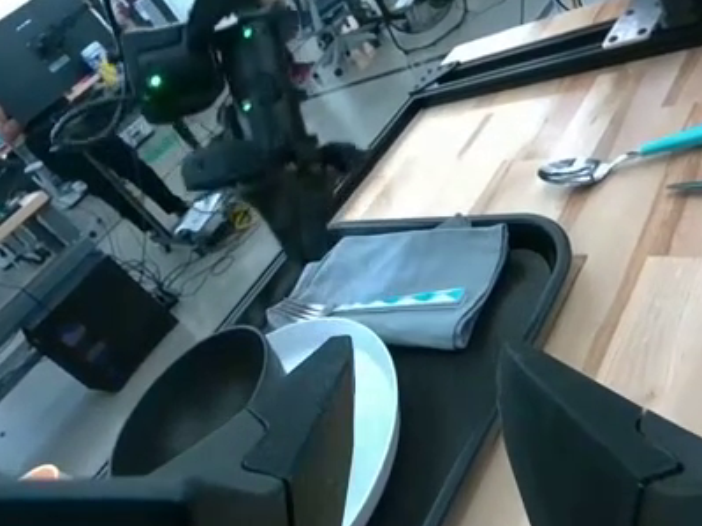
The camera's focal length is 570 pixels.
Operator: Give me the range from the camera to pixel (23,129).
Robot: 3.059 metres
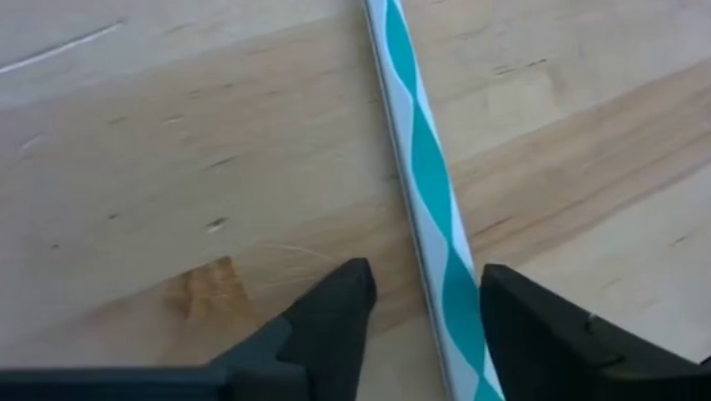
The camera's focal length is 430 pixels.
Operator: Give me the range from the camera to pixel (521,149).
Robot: 0.125 metres
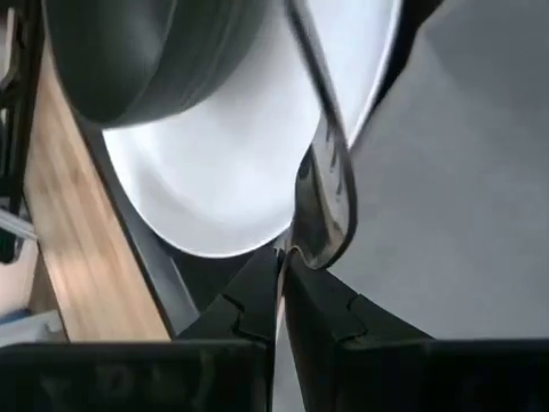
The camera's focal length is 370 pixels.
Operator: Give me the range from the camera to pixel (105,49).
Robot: 0.209 metres
